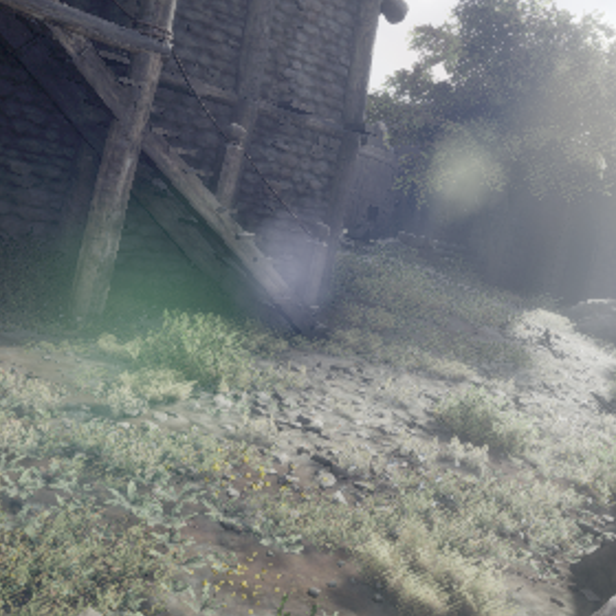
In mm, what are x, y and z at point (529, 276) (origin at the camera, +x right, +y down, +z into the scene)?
(10047, -1517, 30880)

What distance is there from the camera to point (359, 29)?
43.6ft

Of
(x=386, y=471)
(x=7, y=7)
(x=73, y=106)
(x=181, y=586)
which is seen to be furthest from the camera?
(x=73, y=106)

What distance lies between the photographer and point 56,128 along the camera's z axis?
10.8 m

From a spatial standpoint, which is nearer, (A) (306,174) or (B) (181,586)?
(B) (181,586)

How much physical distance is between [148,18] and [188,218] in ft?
12.3

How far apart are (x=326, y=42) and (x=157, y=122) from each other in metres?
3.74

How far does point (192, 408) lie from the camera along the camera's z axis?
7.25 meters

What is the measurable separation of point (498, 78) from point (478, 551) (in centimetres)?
2028

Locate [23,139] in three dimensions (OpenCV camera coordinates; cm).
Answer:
(-409, -252, 1056)

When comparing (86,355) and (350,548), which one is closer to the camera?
(350,548)

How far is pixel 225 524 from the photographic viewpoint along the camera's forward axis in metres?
5.05

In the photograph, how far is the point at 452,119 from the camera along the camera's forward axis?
22.2 metres

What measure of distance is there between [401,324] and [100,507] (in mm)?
9628

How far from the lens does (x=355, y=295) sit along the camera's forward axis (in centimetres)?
1513

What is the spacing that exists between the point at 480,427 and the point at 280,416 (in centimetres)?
240

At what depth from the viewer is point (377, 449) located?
7189 mm

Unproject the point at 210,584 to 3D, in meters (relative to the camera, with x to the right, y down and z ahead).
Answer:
(-0.50, 1.48, 4.21)

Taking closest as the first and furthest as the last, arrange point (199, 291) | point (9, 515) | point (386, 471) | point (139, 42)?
point (9, 515)
point (386, 471)
point (139, 42)
point (199, 291)

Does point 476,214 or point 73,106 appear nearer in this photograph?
point 73,106

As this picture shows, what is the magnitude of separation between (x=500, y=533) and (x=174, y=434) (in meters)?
2.72

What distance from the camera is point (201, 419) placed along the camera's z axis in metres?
7.05

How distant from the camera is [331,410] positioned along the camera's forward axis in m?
8.14
